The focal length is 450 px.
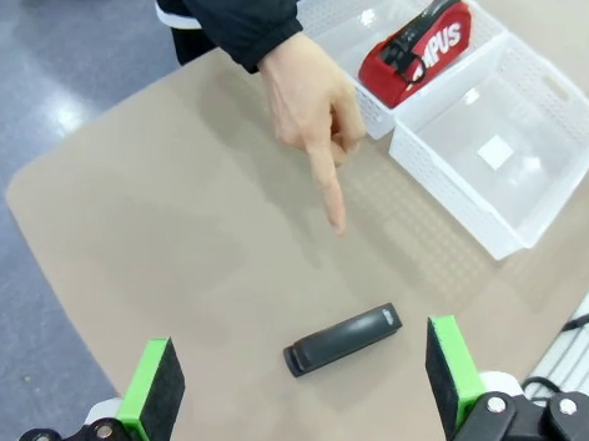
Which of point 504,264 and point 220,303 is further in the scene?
point 504,264

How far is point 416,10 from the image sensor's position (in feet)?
2.258

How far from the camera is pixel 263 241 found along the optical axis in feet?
1.653

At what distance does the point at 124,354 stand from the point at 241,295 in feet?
0.462

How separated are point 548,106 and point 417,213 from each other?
0.302 metres

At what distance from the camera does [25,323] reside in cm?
130.3

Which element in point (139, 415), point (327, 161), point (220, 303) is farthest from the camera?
point (220, 303)

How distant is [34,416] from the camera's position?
117.6cm

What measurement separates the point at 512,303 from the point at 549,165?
0.226 meters

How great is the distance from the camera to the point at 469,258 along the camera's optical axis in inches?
20.24

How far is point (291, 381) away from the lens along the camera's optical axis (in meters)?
0.443

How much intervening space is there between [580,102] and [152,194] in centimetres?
60.6

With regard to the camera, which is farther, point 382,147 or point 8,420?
point 8,420

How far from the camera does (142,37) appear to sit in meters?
1.839

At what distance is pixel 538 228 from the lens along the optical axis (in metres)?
0.458

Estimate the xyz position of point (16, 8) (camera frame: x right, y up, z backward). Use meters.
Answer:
(-1.496, 1.158, -1.939)

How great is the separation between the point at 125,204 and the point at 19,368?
1131mm

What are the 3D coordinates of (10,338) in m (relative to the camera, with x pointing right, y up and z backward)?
(-0.944, -0.403, -1.274)

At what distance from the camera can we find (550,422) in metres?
0.087

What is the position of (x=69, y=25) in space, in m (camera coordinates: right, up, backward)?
(-1.091, 0.955, -1.877)

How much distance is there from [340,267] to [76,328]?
299 millimetres

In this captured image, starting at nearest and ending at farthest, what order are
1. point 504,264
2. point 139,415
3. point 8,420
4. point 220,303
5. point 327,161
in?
point 139,415
point 327,161
point 220,303
point 504,264
point 8,420
